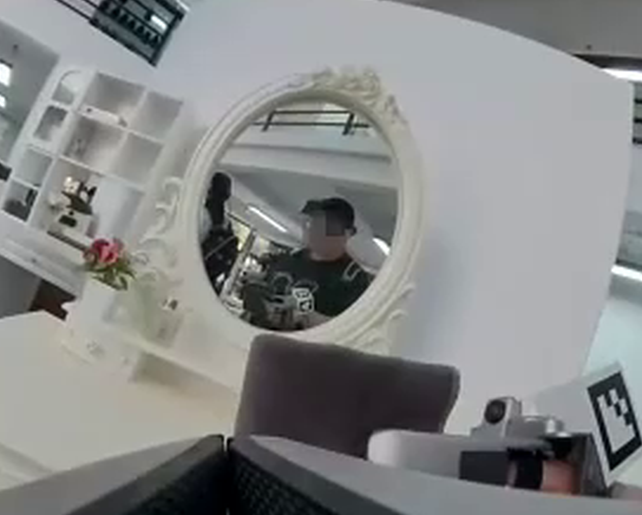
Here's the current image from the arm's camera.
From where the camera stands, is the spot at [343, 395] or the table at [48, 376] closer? The nearer one is the spot at [343, 395].
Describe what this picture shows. A tilted view of a white room shows an ornate oval mirror reflecting a person in a dark cap, with a grey chair, a pinkish-red flower and white shelves nearby.
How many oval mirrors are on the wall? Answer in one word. One
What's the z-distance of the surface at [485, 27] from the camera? About 1340mm from the camera.
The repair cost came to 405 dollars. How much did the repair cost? The repair cost 405 dollars.
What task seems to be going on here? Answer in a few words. Moving a hand-held gripper around a room
